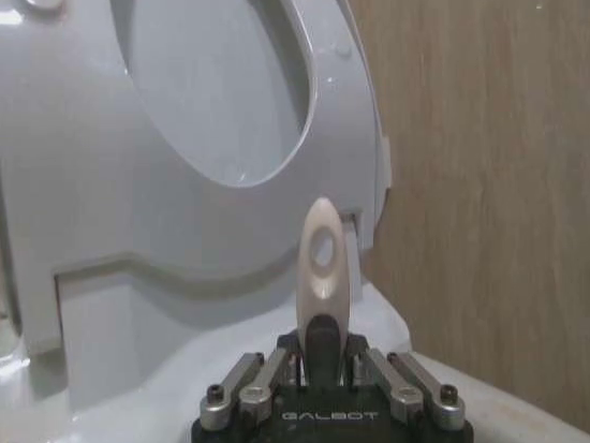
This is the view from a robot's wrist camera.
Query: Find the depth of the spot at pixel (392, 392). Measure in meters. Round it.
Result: about 0.12 meters
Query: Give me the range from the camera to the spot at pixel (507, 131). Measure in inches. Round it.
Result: about 23 inches
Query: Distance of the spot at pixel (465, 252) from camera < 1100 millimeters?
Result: yes
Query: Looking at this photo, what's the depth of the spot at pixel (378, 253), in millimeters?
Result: about 821 millimeters
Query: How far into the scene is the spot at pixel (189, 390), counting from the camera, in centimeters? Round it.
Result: about 30 centimeters
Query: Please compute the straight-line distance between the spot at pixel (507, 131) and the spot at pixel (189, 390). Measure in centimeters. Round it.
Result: about 57 centimeters
